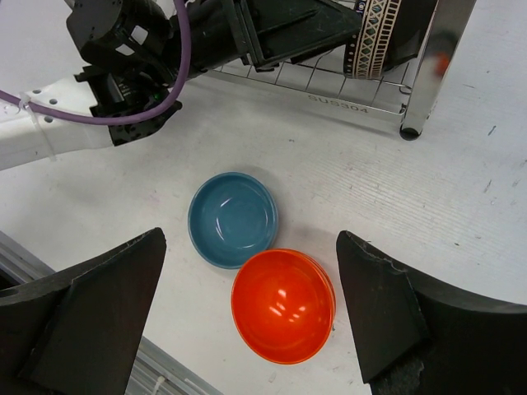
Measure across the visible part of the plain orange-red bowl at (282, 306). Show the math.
True size ≈ 11.1 cm
Edge pixels: (282, 250), (282, 363)
Apparent size = 363 - 250 = 113 px
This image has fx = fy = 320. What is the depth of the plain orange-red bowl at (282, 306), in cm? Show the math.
Distance = focal length × true size / apparent size = 320 × 11.1 / 113 = 31.4 cm
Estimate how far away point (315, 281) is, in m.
0.325
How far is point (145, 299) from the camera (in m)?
0.126
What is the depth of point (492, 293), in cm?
32.8
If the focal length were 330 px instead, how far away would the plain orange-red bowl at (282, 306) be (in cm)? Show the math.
Distance = focal length × true size / apparent size = 330 × 11.1 / 113 = 32.4 cm
